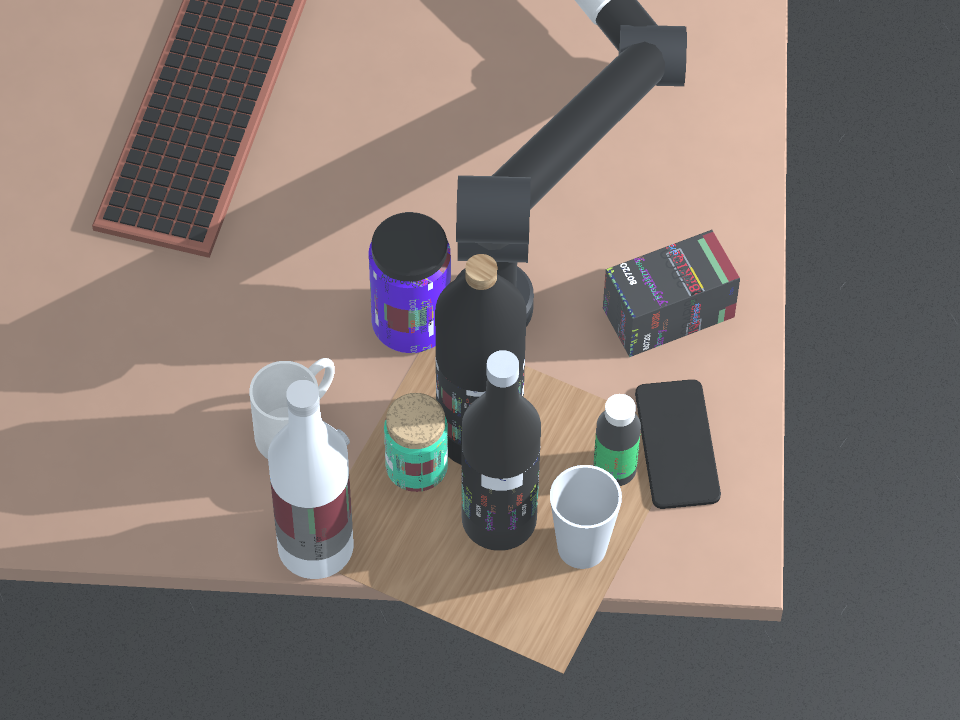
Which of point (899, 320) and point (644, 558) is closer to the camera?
point (644, 558)

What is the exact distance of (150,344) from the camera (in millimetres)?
3227

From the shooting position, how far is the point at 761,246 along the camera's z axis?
10.806ft

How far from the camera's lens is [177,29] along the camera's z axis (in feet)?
11.22

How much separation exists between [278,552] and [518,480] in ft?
0.90

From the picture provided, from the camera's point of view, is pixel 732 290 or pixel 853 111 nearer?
pixel 732 290

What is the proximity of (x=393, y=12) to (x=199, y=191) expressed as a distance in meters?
0.32

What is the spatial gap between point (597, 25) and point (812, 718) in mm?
980

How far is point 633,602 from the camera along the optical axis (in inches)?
121.25

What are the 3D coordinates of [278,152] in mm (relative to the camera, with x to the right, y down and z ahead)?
(-218, -224, 3352)

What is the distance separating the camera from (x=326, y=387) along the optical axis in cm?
316.7

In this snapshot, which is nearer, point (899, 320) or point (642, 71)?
point (642, 71)

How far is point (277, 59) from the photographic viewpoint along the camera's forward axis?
3399 mm

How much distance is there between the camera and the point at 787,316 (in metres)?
4.20

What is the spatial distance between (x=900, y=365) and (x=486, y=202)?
130.8cm

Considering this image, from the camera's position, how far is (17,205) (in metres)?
3.31

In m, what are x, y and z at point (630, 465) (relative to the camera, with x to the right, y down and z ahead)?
(0.151, 0.106, 3.114)
